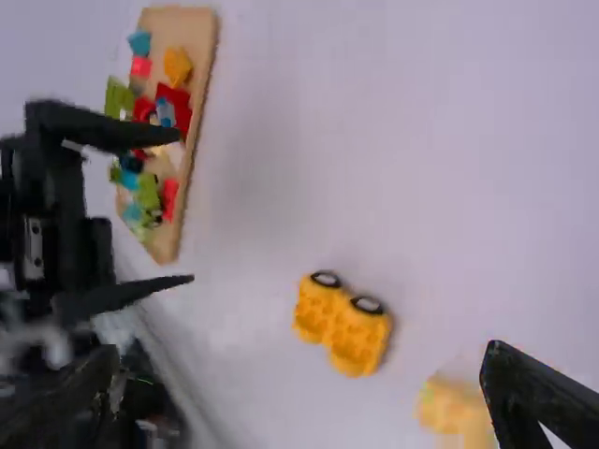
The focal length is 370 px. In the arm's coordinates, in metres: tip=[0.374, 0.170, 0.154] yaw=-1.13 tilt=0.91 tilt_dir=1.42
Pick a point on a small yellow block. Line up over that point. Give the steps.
Small yellow block: pixel (453, 406)
Going straight down, the gripper lands at: (528, 283)
Gap right in the picture: about -0.039 m
Gap up in the picture: about -0.082 m
Picture right, in the arm's axes = (cos(yaw), sin(yaw)) = (cos(-1.13), sin(-1.13)) = (0.427, -0.904)
Picture up, in the arm's axes = (-sin(yaw), cos(yaw)) = (0.904, 0.427)
Move = gap right * picture right + gap up * picture up = -0.039 * (0.427, -0.904) + (-0.082) * (0.904, 0.427) = (-0.091, 0.000) m
Goal = tip + move = (0.374, 0.170) + (-0.091, 0.000) = (0.283, 0.170) m
Length of the move = sqrt((-0.091)^2 + 0.000^2) = 0.091 m
Lined up before the move (within 0.02 m)? 0.091 >= 0.02, so no
